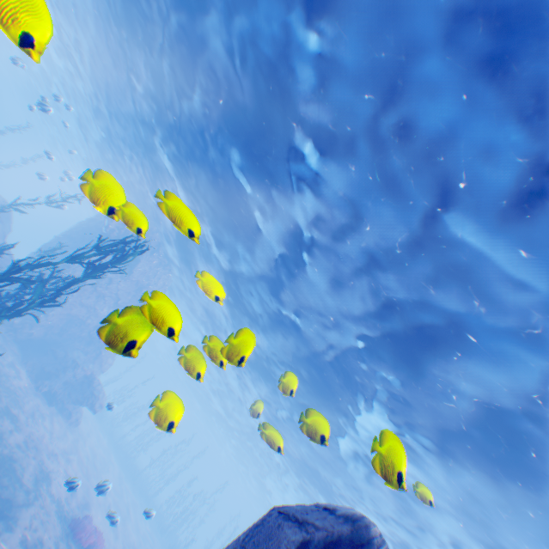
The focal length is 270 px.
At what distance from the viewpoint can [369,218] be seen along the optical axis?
8.87 m

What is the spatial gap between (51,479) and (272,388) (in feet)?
44.6

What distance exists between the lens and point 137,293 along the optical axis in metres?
25.8

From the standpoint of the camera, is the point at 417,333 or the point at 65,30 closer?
the point at 417,333

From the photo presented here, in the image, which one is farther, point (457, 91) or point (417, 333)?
point (417, 333)

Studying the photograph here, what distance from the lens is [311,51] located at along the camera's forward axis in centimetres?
791

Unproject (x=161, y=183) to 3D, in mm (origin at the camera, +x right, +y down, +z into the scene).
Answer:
(-8379, -6723, 20297)

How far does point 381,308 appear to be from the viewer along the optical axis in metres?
10.1

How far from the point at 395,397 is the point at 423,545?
10987mm

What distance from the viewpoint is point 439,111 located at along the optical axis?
6.34 m

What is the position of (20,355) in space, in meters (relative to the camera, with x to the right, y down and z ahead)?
(-17.91, 5.69, 19.39)

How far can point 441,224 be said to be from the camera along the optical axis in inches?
290

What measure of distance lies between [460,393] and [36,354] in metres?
26.6

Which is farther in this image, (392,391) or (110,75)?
(110,75)

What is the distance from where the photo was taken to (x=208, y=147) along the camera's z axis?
1381 centimetres

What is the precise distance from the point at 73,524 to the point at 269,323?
1304 centimetres

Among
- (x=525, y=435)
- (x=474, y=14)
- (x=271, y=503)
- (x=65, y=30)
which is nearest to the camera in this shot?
(x=474, y=14)

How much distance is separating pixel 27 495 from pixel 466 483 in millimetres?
17422

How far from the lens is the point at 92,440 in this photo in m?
25.1

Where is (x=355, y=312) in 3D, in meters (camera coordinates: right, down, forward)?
(3.29, 1.54, 11.22)

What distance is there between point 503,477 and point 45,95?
55.1 meters

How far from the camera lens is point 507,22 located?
5038 mm

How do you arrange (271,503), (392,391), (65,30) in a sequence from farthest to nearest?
1. (271,503)
2. (65,30)
3. (392,391)
